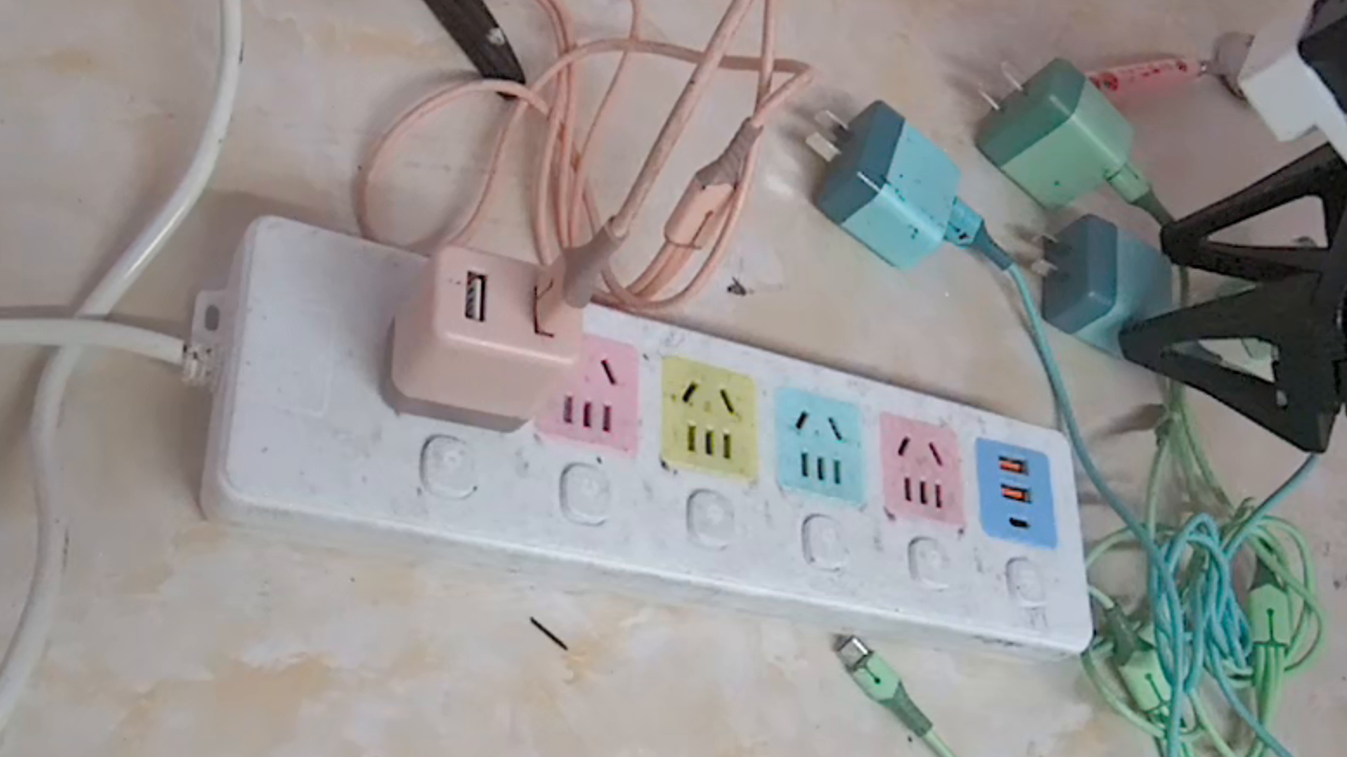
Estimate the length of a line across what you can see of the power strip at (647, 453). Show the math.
Actual span ≈ 8.2 cm
Edges: (615, 587), (678, 326)
Span in the image = √((678 - 615)² + (587 - 326)²) = 268 px
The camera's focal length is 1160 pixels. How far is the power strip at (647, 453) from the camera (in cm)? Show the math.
Distance from the camera = focal length · actual span / span in the image = 1160 · 8.2 / 268 = 35.5 cm
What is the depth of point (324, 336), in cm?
31.2
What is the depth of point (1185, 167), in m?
0.560
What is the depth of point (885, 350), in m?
0.442
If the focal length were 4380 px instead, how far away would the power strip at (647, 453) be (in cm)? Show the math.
Distance from the camera = focal length · actual span / span in the image = 4380 · 8.2 / 268 = 134.0 cm
